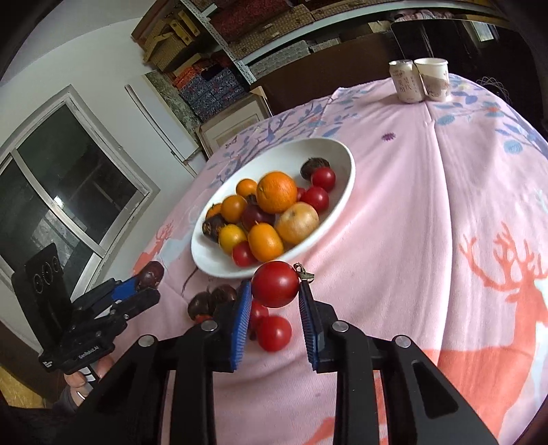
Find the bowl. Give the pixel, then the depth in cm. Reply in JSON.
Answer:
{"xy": [342, 160], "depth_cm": 24.6}

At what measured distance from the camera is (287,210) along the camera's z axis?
0.717 feet

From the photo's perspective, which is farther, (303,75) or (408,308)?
(303,75)

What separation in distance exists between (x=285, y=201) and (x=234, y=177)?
19.7 centimetres

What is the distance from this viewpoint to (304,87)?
1.003 metres

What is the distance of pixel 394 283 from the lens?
148mm

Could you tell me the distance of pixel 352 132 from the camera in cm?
33.5

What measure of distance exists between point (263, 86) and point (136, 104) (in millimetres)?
938

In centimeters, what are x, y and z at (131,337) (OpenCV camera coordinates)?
(-26.3, 18.8, 28.3)

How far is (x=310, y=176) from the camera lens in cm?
26.3

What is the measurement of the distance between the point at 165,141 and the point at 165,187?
14.02 inches

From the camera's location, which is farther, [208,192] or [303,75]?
[303,75]

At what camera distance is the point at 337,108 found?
0.439 metres

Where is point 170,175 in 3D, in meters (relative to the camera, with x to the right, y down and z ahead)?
(-0.763, -0.426, 1.364)

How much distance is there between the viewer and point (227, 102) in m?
1.316

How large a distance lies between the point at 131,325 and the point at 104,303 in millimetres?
183

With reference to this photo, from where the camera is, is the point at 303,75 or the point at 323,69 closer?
the point at 323,69

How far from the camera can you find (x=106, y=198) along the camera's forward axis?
3.589 ft

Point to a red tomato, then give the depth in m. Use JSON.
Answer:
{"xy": [274, 283], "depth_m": 0.118}
